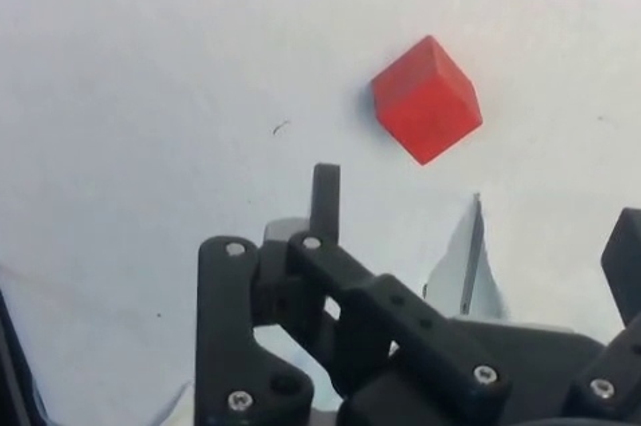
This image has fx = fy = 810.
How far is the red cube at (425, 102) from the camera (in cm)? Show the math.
Real size ≈ 6.6 cm
Endpoints: (394, 63), (456, 141)
Size in the image = √((456 - 394)² + (141 - 63)²) = 100 px
Distance from the camera = focal length × real size / size in the image = 810 × 6.6 / 100 = 53.5 cm
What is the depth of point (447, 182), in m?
0.608
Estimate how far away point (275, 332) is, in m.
0.704
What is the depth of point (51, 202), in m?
0.607
